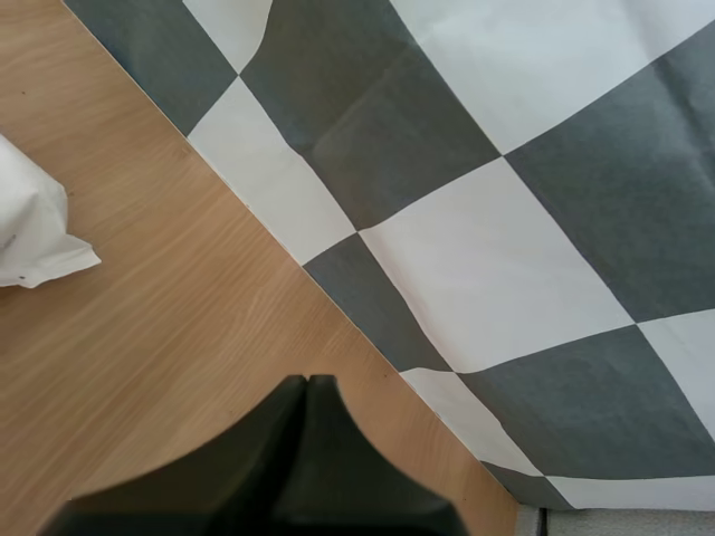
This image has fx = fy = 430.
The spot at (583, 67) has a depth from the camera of 20.3 cm.
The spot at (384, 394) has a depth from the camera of 43.2 cm.
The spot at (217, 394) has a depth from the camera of 31.5 cm.
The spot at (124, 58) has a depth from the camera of 35.5 cm.
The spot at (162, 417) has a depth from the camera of 28.4 cm.
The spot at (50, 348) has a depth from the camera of 25.5 cm.
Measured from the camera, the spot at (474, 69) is 22.0 cm away.
